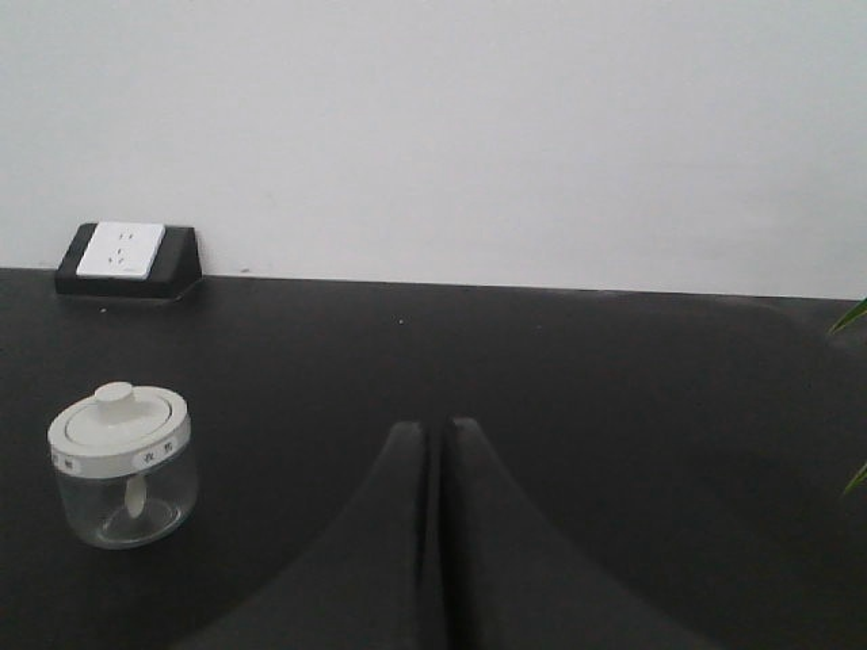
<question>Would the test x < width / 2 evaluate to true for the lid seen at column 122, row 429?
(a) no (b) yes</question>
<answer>(b) yes</answer>
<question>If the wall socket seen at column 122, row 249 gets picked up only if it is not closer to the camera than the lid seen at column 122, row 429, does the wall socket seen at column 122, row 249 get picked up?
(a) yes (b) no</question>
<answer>(a) yes</answer>
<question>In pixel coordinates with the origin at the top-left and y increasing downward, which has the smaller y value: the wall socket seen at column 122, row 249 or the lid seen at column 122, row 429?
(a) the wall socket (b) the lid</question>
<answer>(a) the wall socket</answer>
